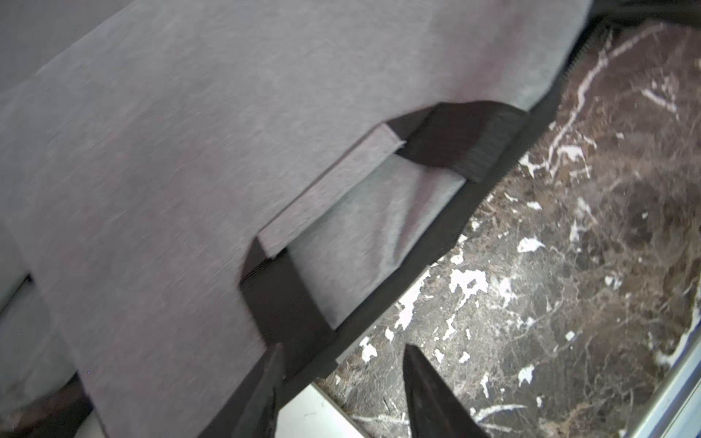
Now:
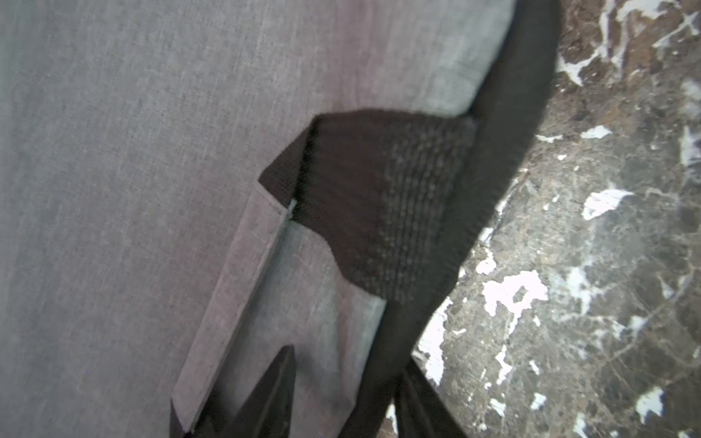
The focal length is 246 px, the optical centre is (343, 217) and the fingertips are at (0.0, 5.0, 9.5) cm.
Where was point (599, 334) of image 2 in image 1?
[509, 322]
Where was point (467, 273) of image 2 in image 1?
[445, 260]
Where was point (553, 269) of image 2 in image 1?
[494, 274]
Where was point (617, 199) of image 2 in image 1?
[536, 246]
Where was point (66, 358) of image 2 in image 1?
[162, 186]
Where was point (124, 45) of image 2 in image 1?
[312, 17]
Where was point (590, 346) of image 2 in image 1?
[503, 329]
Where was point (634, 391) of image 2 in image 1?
[519, 364]
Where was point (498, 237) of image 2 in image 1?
[469, 244]
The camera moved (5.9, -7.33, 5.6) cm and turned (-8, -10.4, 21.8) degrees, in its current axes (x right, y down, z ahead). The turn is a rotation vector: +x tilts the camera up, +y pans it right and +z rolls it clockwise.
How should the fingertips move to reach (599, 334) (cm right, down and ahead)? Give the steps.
Match in image 1: (509, 322)
Lens distortion: small
Corrected for the turn = (509, 322) rotated by (8, 10.4, -21.8) degrees = (602, 212)
Disparity in y = 212 - 334 = -122 px
Pixels from centre = 212 - 217 = -5 px
Depth = (focal length * move down - pixels from centre * move ahead) / disparity = (246 * (-7.33) - (-5) * 5.6) / (-122) = (-1803.18 - (-28)) / (-122) = -1775.18 / (-122) = 14.6 cm
Right of the camera ~ 15.3 cm
Down from the camera ~ 6.4 cm
From the fingertips = (right, down, depth) - fingertips = (15.3, 6.4, 14.6) - (0.0, 5.0, 9.5) = (15.3, 1.4, 5.1) cm
Between the fingers? no
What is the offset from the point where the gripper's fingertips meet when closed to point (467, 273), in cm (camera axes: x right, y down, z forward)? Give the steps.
Match in image 1: (445, 260)
Lens distortion: small
Corrected for the turn = (445, 260) rotated by (8, 10.4, -21.8) degrees = (504, 175)
Disparity in y = 175 - 273 = -98 px
Pixels from centre = 175 - 217 = -42 px
Depth = (focal length * move down - pixels from centre * move ahead) / disparity = (246 * (-7.33) - (-42) * 5.6) / (-98) = (-1803.18 - (-235.2)) / (-98) = -1567.98 / (-98) = 16.0 cm
Right of the camera ~ 8.2 cm
Down from the camera ~ 3.4 cm
From the fingertips = (right, down, depth) - fingertips = (8.2, 3.4, 16.0) - (0.0, 5.0, 9.5) = (8.2, -1.6, 6.5) cm
Between the fingers? no
